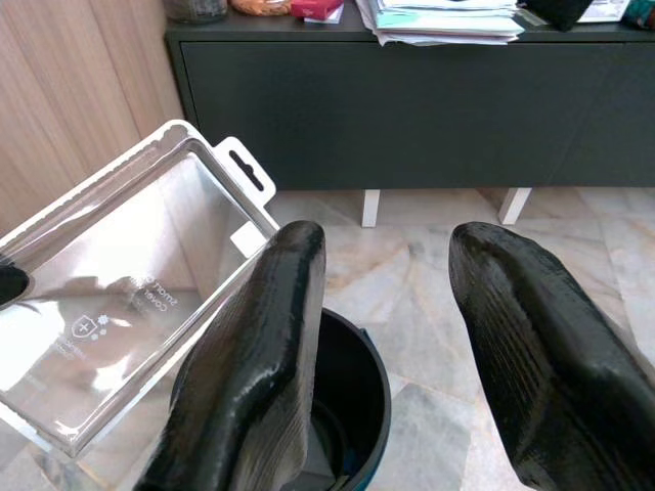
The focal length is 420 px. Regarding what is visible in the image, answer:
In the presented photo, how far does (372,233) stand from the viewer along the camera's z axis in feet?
3.518

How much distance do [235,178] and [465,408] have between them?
0.706 m

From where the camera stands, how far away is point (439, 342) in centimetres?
87.4

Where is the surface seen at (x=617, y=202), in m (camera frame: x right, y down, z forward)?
(0.830, -0.104, 1.163)

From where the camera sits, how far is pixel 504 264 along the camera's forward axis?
7.1 cm

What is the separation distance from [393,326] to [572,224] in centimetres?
60.0

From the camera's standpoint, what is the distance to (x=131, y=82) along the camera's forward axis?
0.538 metres

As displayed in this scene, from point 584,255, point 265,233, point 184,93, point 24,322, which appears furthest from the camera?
point 584,255

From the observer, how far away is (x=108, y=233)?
0.246m

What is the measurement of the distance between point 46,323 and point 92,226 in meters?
0.058

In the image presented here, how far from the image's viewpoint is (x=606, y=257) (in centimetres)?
102.7

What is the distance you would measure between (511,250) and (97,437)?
24.0cm

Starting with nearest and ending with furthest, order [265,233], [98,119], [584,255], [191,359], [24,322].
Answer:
[191,359] → [24,322] → [265,233] → [98,119] → [584,255]

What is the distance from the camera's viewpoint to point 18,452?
0.729 metres

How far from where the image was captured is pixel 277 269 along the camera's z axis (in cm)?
6.8

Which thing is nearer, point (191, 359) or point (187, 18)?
point (191, 359)

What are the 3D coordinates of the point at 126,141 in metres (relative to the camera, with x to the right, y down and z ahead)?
(-0.283, -0.139, 0.590)

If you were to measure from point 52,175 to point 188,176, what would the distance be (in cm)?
48.5

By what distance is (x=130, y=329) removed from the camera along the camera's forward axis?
0.251 m

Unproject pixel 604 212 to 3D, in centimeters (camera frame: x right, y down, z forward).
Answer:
(77.2, -7.4, 113.4)

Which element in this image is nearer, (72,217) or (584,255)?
(72,217)

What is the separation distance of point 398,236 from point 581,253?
46.0 centimetres

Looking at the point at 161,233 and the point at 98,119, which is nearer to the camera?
the point at 161,233
